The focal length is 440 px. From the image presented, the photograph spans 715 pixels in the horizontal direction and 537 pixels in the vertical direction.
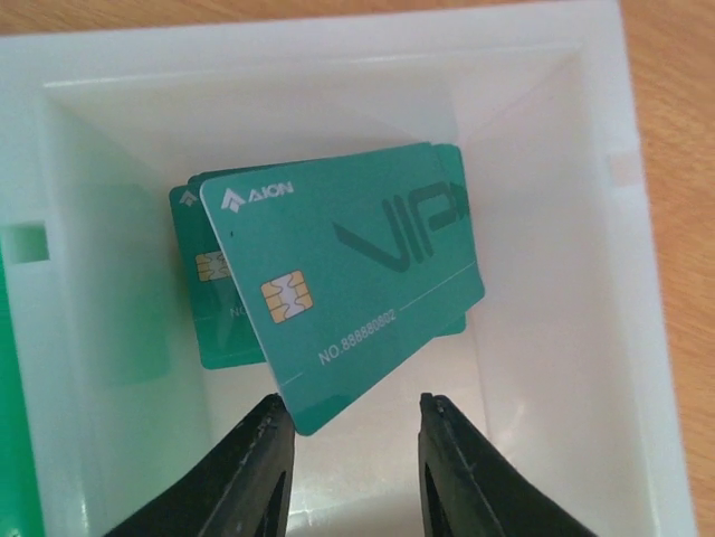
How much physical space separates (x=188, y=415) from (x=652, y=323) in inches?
4.68

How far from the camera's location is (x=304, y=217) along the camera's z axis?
98 mm

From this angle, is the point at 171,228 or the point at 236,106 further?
the point at 171,228

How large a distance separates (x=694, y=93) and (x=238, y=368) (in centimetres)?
21.0

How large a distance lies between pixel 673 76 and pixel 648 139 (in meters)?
0.028

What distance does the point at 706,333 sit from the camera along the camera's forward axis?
176 mm

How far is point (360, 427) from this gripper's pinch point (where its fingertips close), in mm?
65

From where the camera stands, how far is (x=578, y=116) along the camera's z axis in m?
0.090

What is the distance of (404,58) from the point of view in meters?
0.085

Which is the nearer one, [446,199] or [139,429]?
[139,429]

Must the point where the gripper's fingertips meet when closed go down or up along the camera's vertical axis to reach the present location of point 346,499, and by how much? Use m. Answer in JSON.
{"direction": "down", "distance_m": 0.049}

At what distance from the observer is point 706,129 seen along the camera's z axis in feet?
0.583

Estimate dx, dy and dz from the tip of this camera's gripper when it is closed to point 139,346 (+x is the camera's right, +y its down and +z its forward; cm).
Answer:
(-4.9, -1.5, 0.3)

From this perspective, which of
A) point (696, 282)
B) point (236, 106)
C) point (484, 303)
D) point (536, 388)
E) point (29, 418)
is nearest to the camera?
point (29, 418)

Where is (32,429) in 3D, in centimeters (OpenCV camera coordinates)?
(-5.3, 2.7, 7.2)

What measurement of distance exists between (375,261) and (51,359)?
70 mm

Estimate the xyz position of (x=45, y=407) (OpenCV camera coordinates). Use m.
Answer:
(-0.051, 0.024, 0.072)

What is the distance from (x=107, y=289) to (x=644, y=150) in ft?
0.638

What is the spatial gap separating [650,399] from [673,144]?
13.6 cm

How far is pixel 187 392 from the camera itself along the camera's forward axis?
0.130 m

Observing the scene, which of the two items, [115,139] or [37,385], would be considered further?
[115,139]

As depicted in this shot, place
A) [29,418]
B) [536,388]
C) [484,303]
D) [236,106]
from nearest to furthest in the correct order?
[29,418] < [236,106] < [536,388] < [484,303]

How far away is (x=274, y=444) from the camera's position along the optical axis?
0.265 feet

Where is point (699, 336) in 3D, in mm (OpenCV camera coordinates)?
(140, 29, 175)

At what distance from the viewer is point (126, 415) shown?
87 millimetres

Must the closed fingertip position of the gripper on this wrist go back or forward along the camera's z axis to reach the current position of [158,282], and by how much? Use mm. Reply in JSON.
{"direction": "forward", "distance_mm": 23}

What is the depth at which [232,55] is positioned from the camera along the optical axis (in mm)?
80
